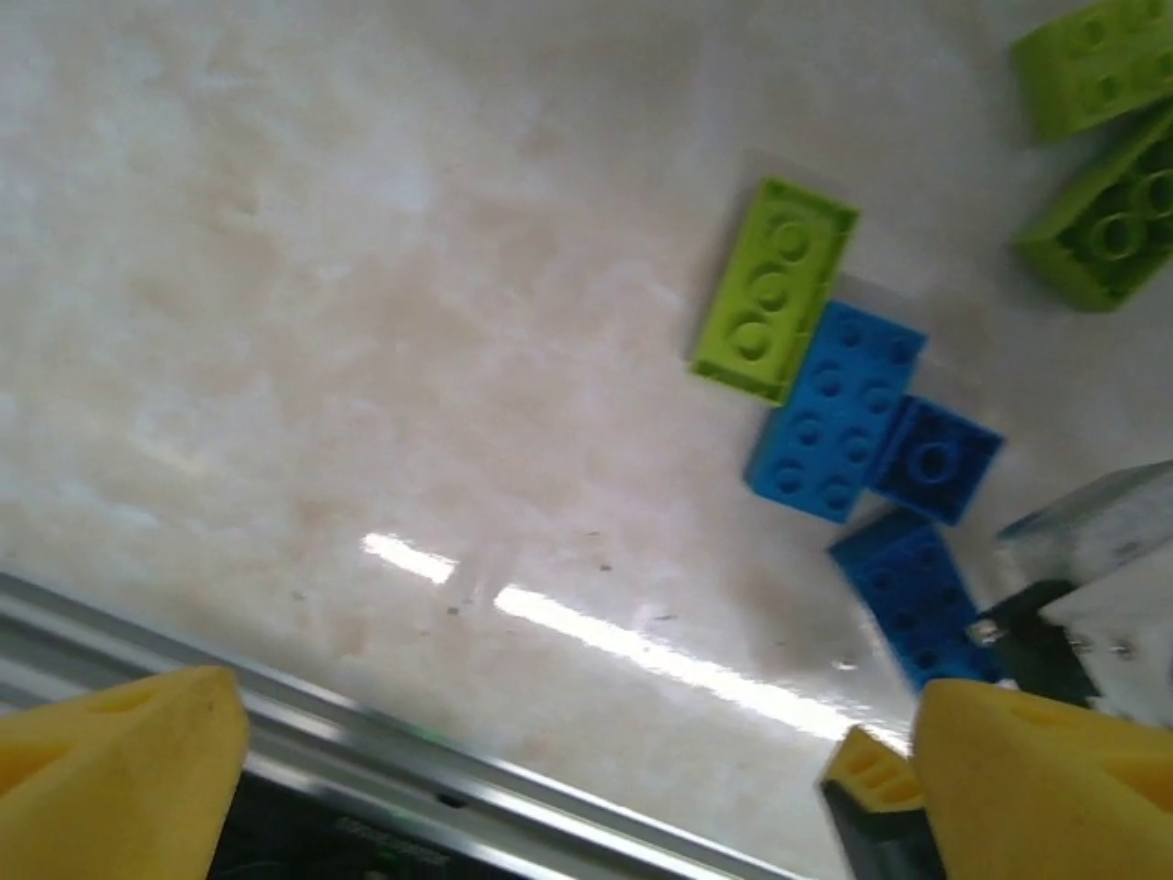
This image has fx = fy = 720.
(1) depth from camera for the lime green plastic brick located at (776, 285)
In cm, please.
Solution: 22.4 cm
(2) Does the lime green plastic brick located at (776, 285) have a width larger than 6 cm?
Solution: no
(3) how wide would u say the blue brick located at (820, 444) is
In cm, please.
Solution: 3.2 cm
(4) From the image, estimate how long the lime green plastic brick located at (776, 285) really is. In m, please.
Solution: 0.063 m
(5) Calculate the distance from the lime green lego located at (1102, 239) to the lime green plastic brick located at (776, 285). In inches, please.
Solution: 3.8 in
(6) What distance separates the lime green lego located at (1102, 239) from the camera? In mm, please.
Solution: 211 mm
